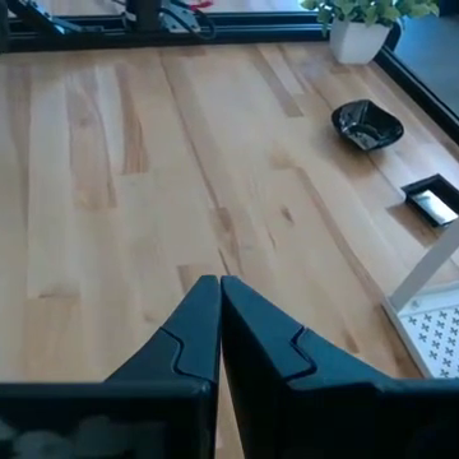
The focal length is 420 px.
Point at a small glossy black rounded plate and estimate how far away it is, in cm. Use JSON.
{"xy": [365, 125], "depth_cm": 52.4}
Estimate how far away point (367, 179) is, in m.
0.48
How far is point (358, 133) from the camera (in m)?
0.51
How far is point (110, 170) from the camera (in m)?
0.46
